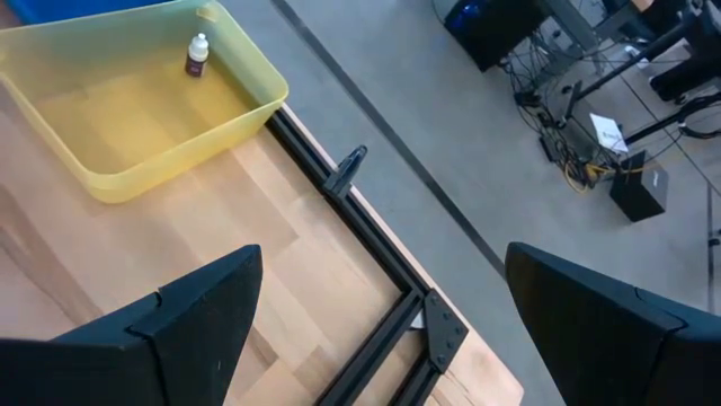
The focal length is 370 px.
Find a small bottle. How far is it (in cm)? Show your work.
Pixel: (199, 54)
Opposite edges: (193, 75), (202, 33)
Size in pixels = sqrt((202 - 193)**2 + (75 - 33)**2) = 43 px
Real size ~ 4.4 cm
Depth = focal length * real size / size in pixels = 370 * 4.4 / 43 = 37.9 cm
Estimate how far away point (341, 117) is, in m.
1.625
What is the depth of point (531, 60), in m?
2.649
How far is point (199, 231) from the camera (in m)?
0.315
